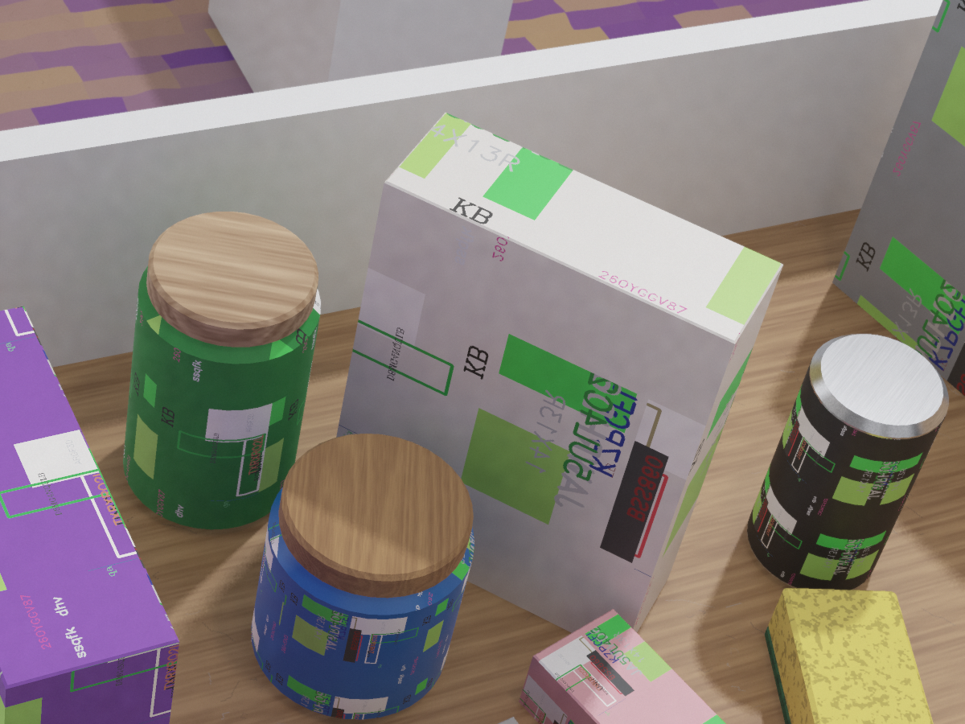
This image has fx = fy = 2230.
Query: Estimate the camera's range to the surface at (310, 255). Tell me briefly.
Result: That's 0.993m.
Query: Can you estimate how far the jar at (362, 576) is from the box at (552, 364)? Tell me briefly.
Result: The distance is about 0.121m.
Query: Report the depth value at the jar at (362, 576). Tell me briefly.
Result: I'd say 0.920m.
